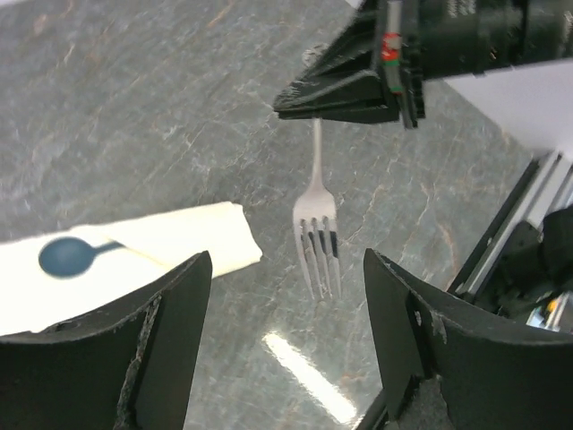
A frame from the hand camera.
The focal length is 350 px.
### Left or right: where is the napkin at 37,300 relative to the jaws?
Confirmed: left.

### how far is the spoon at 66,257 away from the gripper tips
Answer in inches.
11.1 in from the fingertips.

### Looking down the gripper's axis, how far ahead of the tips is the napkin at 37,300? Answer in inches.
Around 2.4 in forward.

